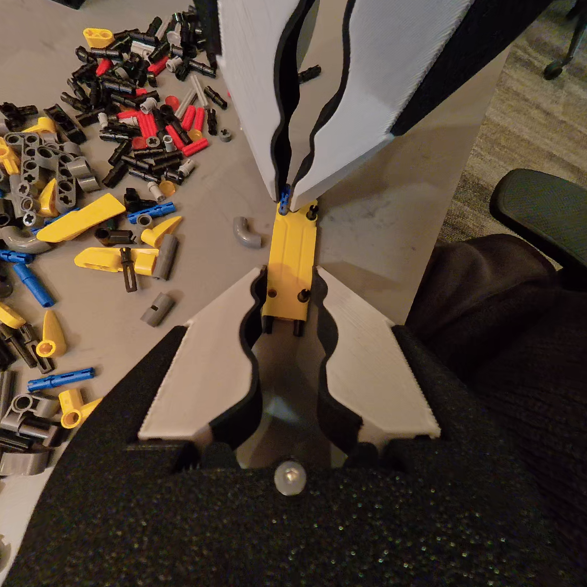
(1) Is the camera closer to the yellow plastic panel at pixel 293,253 than to the black chair armrest at pixel 560,223? Yes or no?
Solution: Yes
(2) So how far is the spot at pixel 547,153 from the spot at pixel 128,164?
Solution: About 1732 mm
(3) What's the depth to the spot at pixel 128,164?
Solution: About 157 mm
